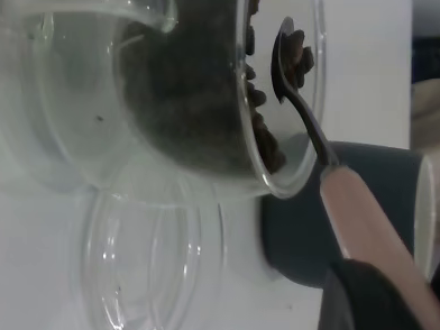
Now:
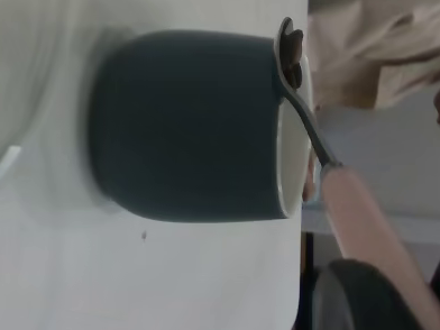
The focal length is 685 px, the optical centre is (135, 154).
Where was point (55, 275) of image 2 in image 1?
[236, 316]
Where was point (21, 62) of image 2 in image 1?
hidden
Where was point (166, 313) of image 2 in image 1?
out of view
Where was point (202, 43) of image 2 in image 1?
[355, 147]
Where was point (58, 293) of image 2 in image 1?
out of view
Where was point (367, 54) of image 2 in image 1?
out of view
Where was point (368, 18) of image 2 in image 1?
out of view
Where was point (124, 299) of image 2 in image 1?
out of view
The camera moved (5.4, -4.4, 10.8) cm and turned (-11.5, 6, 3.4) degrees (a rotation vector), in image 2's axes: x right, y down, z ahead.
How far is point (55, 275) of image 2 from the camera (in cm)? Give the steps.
Match in image 1: (236, 316)
Lens distortion: small
Without the rotation = (236, 316) rotated by (11.5, -6, -3.4) degrees = (167, 171)
Shift in x = 167 − 55 = 112 px
Pixels from centre = 167 − 135 = 32 px
Depth = (focal length × move right − pixels from centre × move ahead) ÷ shift = (685 × 5.4 − 32 × 10.8) ÷ 112 = (3699 − 345.6) ÷ 112 = 3353.4 ÷ 112 = 29.9 cm
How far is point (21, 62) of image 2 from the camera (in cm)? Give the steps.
Match in image 1: hidden, so can't triangulate
Depth by eye ≈ 27.2 cm
